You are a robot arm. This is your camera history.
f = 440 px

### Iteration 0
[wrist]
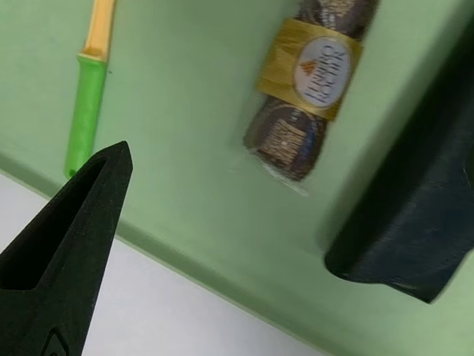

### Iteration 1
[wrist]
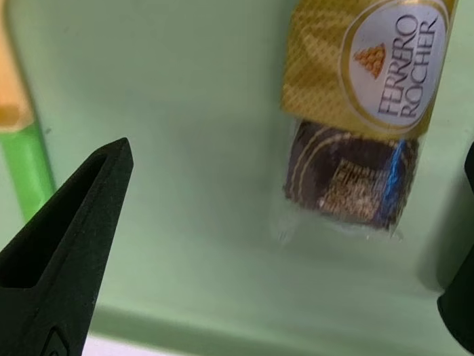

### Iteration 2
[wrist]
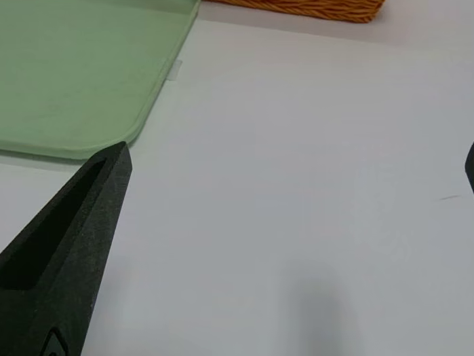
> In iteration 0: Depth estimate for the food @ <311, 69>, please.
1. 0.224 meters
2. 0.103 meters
1
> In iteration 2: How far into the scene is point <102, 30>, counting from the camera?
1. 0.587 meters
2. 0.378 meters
2
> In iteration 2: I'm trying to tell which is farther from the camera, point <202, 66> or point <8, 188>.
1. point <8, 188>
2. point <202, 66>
2
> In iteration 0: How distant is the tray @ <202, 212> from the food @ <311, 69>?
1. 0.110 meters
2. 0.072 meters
1
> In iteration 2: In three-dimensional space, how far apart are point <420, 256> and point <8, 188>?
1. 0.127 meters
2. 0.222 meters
2
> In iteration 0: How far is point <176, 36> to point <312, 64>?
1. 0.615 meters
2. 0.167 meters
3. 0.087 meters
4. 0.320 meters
3
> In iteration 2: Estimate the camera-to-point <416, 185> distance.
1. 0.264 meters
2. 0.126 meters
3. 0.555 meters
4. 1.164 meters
1
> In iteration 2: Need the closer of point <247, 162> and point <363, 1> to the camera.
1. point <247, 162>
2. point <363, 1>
1
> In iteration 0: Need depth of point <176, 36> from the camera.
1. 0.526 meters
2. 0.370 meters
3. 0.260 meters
3
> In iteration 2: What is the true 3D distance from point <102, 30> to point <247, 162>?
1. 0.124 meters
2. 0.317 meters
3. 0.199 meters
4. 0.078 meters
3
